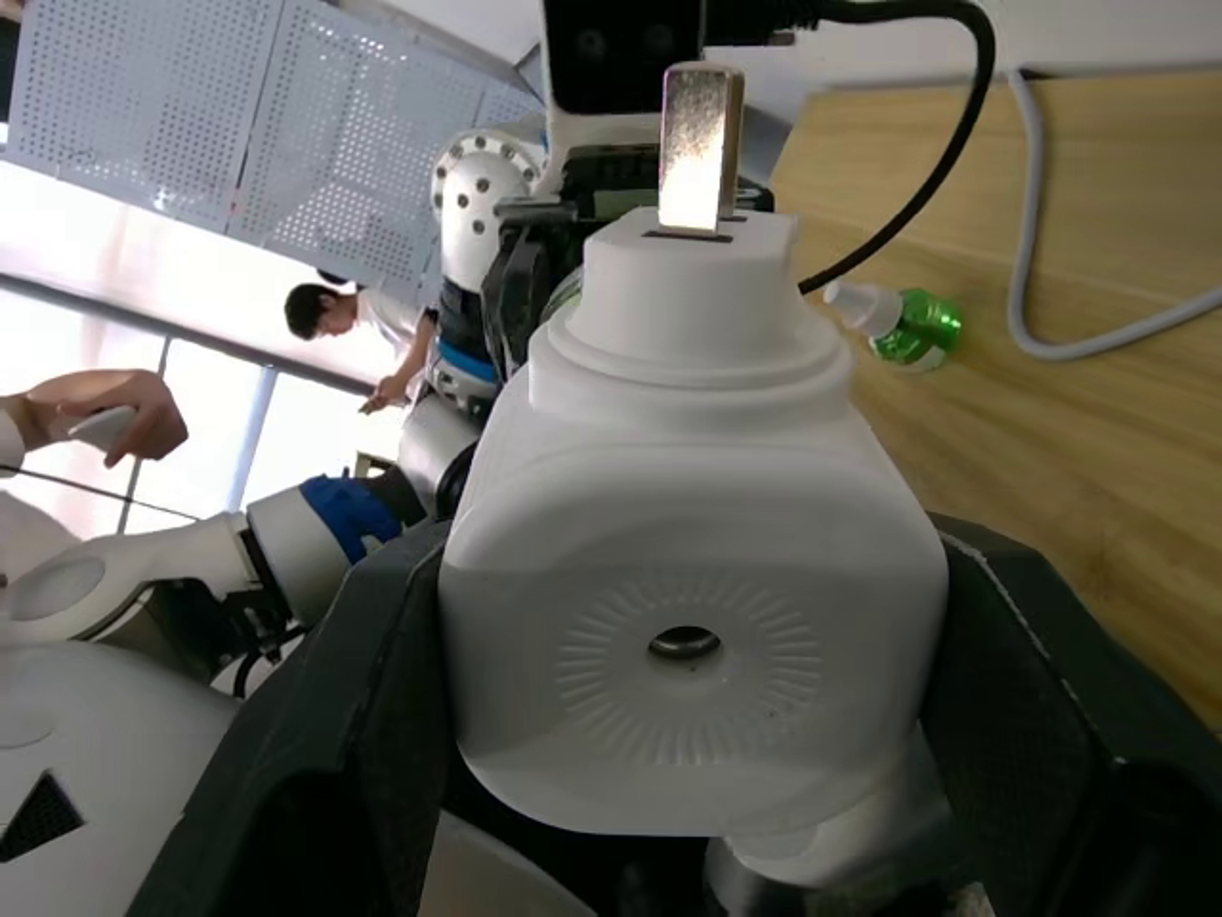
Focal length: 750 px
I'd like the distance from the camera to the bottle near (913, 325). In meters, please. That's 0.414 m.
Any idea how wide the white cap near (871, 310) is? In meters, please. 0.026 m
The white cap near (871, 310) — real length? In meters, please. It comes to about 0.038 m.
Say the depth of the white cap near (871, 310). In meters, please. The white cap near (871, 310) sits about 0.409 m away.
